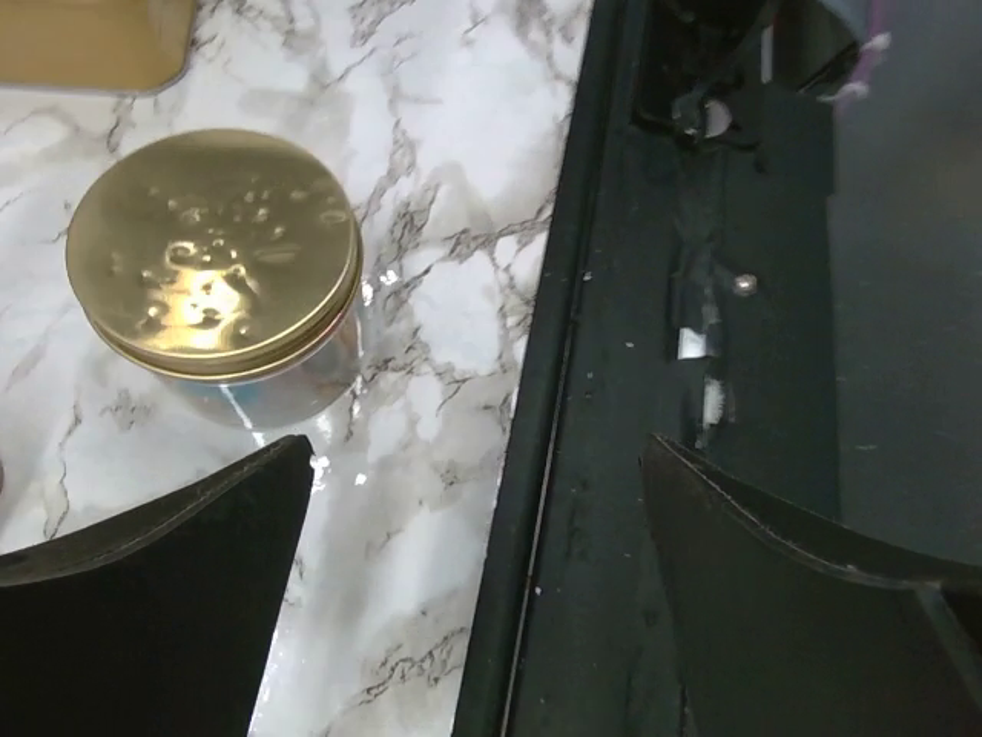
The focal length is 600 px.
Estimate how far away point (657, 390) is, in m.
0.257
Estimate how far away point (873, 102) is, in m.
0.342
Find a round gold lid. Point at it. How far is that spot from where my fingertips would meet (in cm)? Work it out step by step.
Where the fingertips would meet: at (469, 451), depth ≈ 14.9 cm
Round gold lid: at (212, 257), depth ≈ 17.4 cm
Ahead = object depth − fingertip depth = 17.4 − 14.9 = 2.5 cm
Right of the fingertips ≈ -7.6 cm
Down from the fingertips ≈ -5.3 cm
Total distance = √(ahead² + right² + down²) = √(2.5² + (-7.6)² + (-5.3)²) = 9.6 cm
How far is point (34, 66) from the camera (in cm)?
25.5
